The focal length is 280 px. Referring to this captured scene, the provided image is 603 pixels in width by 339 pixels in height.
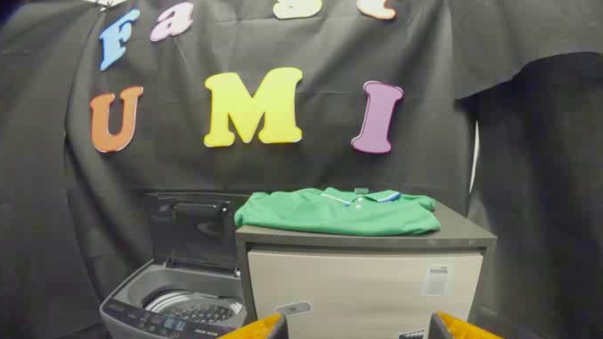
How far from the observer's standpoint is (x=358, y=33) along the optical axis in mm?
960

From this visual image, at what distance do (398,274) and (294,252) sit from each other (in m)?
0.153

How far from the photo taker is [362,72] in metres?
0.981

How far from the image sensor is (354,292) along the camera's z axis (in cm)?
37.1

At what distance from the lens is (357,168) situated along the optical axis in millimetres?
1023

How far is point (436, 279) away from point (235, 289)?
0.544 meters

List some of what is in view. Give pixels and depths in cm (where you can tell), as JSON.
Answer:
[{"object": "beige cabinet", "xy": [363, 336], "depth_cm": 37.5}, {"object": "folded green shirt", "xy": [338, 212], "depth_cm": 43.8}, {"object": "grey top-loading washing machine", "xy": [172, 316]}]

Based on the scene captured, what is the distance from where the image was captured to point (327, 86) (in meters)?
0.995

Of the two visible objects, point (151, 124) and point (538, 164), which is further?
point (151, 124)

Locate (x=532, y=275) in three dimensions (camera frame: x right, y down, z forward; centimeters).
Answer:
(60.1, 31.0, 51.3)

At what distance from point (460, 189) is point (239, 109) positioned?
86.1 cm

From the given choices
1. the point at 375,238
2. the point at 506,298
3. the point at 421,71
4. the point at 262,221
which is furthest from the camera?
the point at 421,71

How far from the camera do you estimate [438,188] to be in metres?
0.917

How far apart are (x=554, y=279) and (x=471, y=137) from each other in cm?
61.8

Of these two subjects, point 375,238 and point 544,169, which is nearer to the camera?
point 375,238

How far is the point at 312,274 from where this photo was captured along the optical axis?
37.9 cm

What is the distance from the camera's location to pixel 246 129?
1.034 m

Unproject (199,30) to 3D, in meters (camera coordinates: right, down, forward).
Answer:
(-0.467, -0.685, 1.011)
